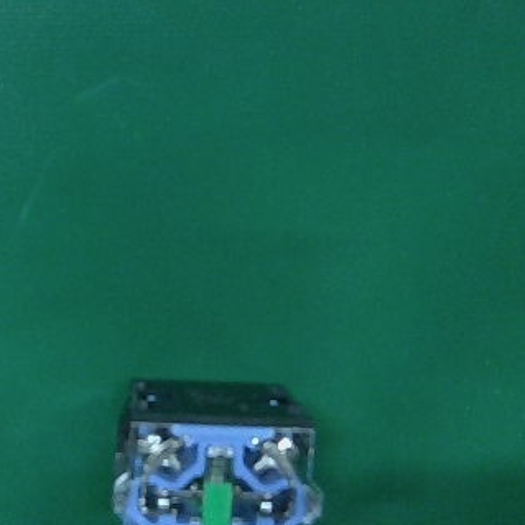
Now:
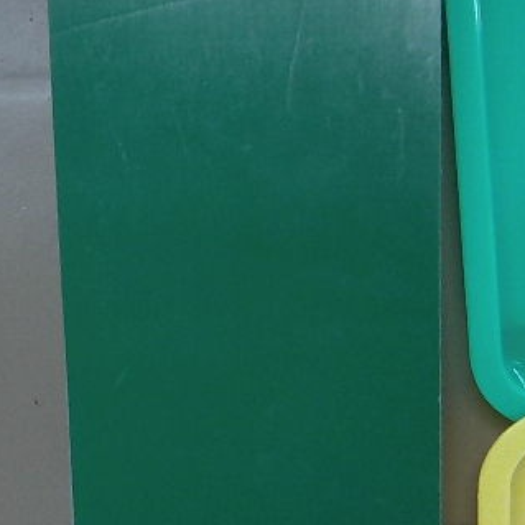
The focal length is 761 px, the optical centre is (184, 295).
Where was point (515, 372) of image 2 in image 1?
out of view
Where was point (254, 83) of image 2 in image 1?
out of view
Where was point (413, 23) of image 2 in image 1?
out of view
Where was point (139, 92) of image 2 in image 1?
out of view
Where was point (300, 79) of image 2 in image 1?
out of view
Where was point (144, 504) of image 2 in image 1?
out of view
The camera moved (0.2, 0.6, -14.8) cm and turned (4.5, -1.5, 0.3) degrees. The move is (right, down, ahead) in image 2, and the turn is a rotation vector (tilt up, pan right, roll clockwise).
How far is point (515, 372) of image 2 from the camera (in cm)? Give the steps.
Same point in image 1: out of view, so can't triangulate
Estimated depth ≈ 35.3 cm
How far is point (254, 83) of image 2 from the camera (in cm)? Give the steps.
Same point in image 1: out of view, so can't triangulate
Estimated depth ≈ 29.0 cm
